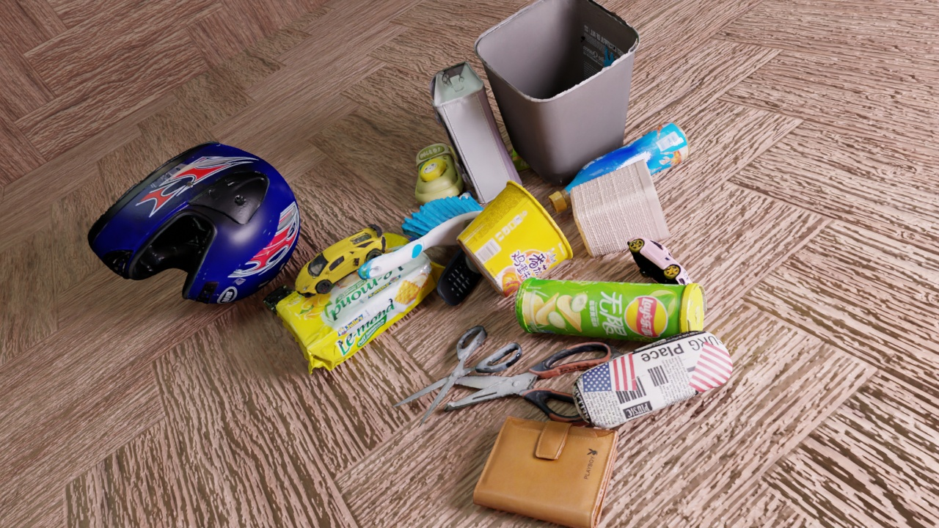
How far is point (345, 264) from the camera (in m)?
0.982
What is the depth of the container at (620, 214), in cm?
92.3
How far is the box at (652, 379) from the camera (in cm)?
68.3
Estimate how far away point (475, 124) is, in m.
1.086
